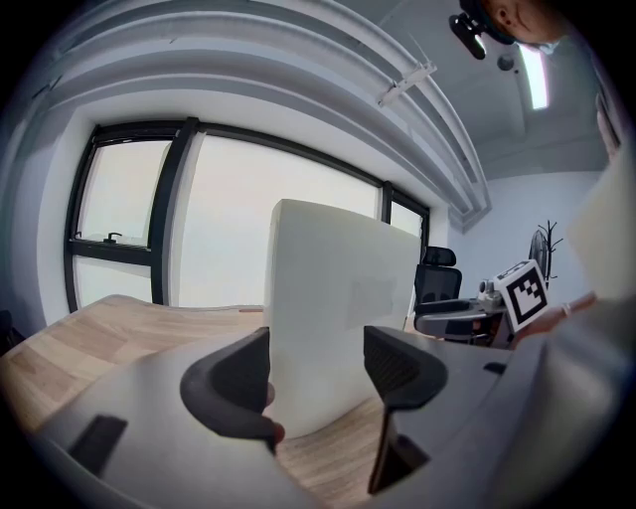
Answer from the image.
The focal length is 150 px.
Q1. the depth at the spot at pixel column 245, row 283?
A1. 0.936 m

Q2. distance camera the spot at pixel column 242, row 282
A2. 0.926 m

Q3. How far away does the spot at pixel column 403, row 192 sit from the point where this was shot?
A3. 1.480 m

Q4. From where this photo was taken, how far away is the spot at pixel column 406, row 274?
A4. 0.207 m

Q5. From the camera's viewpoint, is the spot at pixel column 389, row 194 closer in than the spot at pixel column 215, row 265? Reply YES or NO.
A5. NO

Q6. Guess how far the spot at pixel column 233, row 288 is from the lens.
A6. 0.899 m

Q7. how far between the spot at pixel column 245, row 283 and the spot at pixel column 215, row 265
A7. 0.230 m

